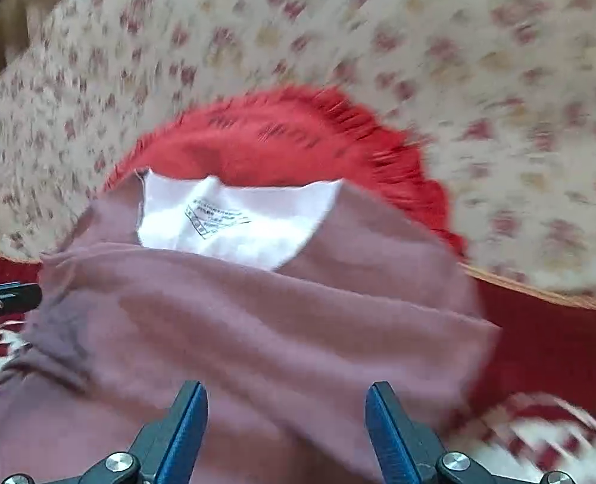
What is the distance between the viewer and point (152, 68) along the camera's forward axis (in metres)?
0.444

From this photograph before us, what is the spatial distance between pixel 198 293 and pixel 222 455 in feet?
0.355

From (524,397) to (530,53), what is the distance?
1.119 feet

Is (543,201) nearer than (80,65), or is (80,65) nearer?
(543,201)

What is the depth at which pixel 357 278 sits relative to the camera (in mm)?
237

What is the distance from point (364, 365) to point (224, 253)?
4.74 inches

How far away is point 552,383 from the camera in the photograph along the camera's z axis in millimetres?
242

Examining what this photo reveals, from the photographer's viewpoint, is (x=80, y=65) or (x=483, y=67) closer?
(x=483, y=67)

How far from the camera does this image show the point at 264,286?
0.235m

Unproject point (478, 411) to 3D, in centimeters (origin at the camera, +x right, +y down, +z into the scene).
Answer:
(13.9, 12.2, 23.2)

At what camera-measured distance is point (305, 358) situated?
0.716 feet

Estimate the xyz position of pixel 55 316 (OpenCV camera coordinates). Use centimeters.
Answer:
(-21.4, 5.9, 26.9)

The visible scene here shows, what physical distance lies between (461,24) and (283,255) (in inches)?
12.51

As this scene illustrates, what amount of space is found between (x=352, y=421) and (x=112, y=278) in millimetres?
208

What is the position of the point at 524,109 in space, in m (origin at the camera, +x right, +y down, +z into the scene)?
(0.243, -0.152, 0.326)

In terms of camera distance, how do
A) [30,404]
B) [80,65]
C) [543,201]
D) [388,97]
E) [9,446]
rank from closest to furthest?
1. [9,446]
2. [30,404]
3. [543,201]
4. [388,97]
5. [80,65]

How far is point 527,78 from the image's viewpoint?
0.312 m

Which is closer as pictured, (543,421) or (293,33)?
(543,421)

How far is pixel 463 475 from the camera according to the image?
0.202ft

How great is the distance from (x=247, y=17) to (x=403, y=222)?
1.056ft

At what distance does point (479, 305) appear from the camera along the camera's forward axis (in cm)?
24.3

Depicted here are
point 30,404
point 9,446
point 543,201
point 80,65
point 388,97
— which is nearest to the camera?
point 9,446

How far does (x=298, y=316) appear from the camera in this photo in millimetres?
227
